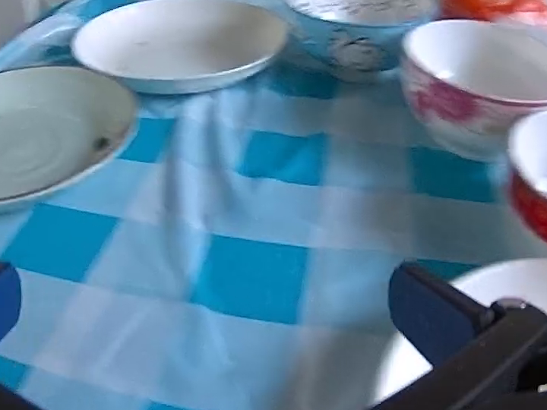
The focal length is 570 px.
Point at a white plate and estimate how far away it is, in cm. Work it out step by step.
Location: (178, 45)
Endpoints: (72, 50), (285, 40)
Apparent size = √((285 − 72)² + (50 − 40)²) = 213 px
Physical size ≈ 16.9 cm
Distance from the camera = focal length × physical size / apparent size = 570 × 16.9 / 213 = 45.2 cm
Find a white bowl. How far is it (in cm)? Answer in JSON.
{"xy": [495, 66], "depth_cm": 36.8}
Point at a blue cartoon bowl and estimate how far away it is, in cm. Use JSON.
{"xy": [339, 36], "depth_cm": 38.4}
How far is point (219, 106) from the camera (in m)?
0.404
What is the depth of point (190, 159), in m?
0.352
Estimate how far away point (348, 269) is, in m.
0.265
